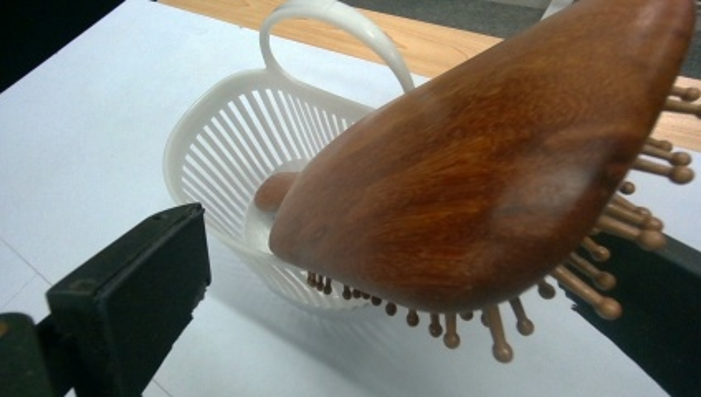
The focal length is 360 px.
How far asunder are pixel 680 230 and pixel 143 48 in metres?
0.510

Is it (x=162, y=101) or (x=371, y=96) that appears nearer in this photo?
(x=371, y=96)

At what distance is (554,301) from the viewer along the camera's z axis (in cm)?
20.6

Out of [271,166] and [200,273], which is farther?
[271,166]

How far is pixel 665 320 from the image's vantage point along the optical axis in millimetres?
67

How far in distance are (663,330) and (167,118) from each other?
37.1 cm

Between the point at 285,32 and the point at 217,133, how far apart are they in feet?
0.776

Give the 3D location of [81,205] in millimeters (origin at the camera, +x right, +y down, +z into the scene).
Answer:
(-225, 7, 299)

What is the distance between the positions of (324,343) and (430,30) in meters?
0.324

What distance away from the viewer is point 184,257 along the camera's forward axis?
78 millimetres

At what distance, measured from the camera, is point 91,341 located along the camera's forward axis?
57mm

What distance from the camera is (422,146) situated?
0.235 ft

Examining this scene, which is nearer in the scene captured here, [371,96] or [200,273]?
[200,273]

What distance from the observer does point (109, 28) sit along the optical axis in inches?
17.12

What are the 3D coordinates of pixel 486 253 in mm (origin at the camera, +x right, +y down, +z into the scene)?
(18, 8, 48)

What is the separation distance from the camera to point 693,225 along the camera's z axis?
0.216 metres

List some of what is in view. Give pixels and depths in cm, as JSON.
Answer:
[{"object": "basket", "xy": [224, 141], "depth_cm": 21.8}, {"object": "brush", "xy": [486, 166], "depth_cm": 5.3}]

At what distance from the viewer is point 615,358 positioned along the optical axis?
0.615 feet
